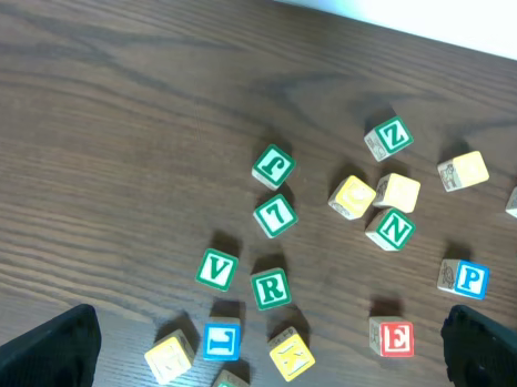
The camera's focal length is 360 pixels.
Estimate the camera's range to the red-edged block near (392, 343). 320 millimetres.
gripper to the red-edged block near (392, 343): go left or go right? Right, I think.
Before grasping, in my camera's picture, do I need to go up or down to point straight at the red-edged block near (392, 343)? Camera frame says down.
